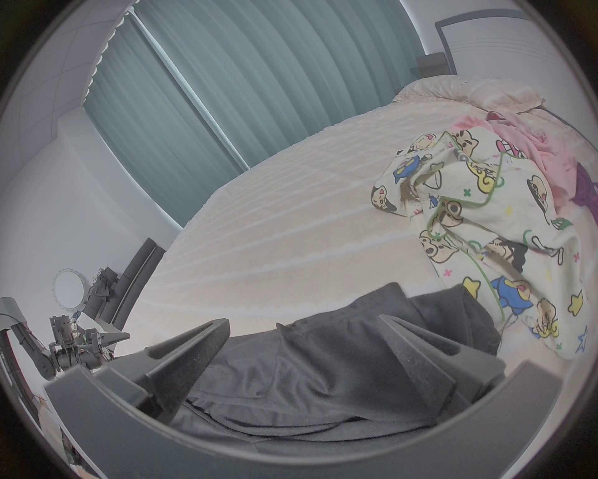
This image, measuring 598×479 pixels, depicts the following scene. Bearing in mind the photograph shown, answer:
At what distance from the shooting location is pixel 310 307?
0.185 m

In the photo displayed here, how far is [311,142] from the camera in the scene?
29.59 inches

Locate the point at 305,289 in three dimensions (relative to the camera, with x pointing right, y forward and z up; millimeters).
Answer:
(9, 207, -65)

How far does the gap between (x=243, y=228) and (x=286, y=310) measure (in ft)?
1.000

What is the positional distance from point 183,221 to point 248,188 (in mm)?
1994

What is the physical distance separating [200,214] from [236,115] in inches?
34.78

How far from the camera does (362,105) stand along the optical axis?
38.15 inches

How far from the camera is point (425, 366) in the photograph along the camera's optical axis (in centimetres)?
4.3

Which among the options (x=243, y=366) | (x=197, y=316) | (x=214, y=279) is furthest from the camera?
(x=214, y=279)

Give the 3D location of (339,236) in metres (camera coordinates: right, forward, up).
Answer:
(0.062, 0.237, 0.004)

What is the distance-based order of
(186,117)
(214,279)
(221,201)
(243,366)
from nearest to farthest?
1. (243,366)
2. (214,279)
3. (221,201)
4. (186,117)

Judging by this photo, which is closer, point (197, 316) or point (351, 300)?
point (351, 300)

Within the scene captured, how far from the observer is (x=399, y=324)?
0.237ft

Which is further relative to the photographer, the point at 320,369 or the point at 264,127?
the point at 264,127

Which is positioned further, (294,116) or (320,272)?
(294,116)

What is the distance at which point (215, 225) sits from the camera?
0.604 m

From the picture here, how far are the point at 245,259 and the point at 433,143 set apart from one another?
0.381 meters

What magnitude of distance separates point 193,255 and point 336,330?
56.1 cm

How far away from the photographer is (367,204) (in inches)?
9.91

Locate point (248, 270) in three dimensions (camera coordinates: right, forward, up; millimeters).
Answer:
(-95, 296, -59)

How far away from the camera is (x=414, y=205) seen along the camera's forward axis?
180 millimetres

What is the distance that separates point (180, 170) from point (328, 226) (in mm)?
1988

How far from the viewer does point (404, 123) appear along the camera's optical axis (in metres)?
0.397
